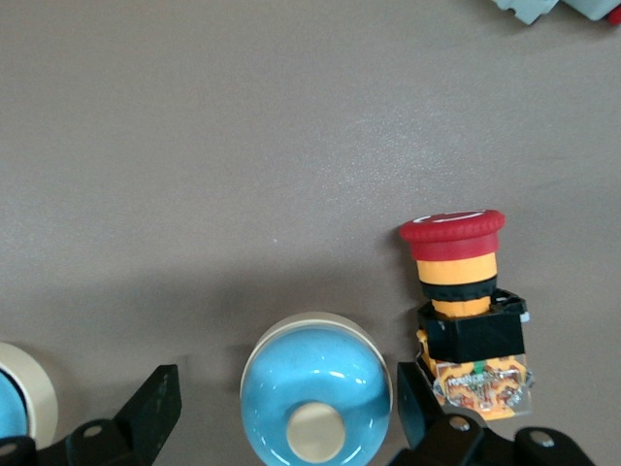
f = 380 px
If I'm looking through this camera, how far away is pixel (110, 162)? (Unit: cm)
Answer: About 16.6 cm
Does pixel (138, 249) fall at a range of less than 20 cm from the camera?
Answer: Yes
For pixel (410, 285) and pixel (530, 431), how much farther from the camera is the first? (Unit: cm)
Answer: About 6.4 cm
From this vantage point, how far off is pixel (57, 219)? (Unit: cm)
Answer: About 16.7 cm
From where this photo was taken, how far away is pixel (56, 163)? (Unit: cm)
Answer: About 16.7 cm
